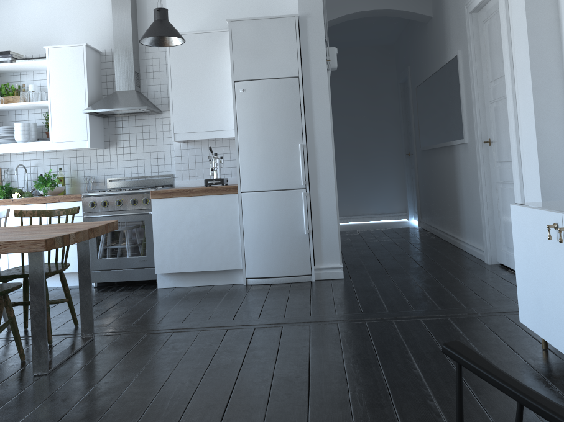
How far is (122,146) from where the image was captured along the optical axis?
226 inches

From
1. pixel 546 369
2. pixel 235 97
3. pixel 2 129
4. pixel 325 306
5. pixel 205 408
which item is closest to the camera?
pixel 205 408

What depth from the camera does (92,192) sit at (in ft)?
16.9

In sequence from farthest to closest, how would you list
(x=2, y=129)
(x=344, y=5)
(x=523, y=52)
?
1. (x=344, y=5)
2. (x=2, y=129)
3. (x=523, y=52)

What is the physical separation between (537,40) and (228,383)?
8.78 ft

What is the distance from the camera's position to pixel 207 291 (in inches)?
188

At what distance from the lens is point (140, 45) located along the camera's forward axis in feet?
18.6

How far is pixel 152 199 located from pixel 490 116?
314cm

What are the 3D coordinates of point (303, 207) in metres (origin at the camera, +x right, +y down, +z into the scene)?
(0.19, -0.03, 4.84)

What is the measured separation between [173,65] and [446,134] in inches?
126

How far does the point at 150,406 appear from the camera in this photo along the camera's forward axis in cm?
249

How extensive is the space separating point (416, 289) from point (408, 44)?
5040 mm

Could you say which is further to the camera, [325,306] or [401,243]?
[401,243]

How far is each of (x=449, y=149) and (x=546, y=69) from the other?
3001 mm

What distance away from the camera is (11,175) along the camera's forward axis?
19.2 ft

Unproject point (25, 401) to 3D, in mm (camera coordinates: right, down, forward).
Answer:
(-1173, 867, 2648)

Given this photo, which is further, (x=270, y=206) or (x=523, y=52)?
(x=270, y=206)

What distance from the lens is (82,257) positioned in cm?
355

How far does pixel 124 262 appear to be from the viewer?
16.9 feet

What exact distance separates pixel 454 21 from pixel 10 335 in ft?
16.1

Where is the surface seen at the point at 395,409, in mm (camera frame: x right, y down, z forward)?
(455, 789, 2293)

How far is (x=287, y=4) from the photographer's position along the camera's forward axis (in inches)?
212

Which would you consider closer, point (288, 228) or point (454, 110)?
point (288, 228)
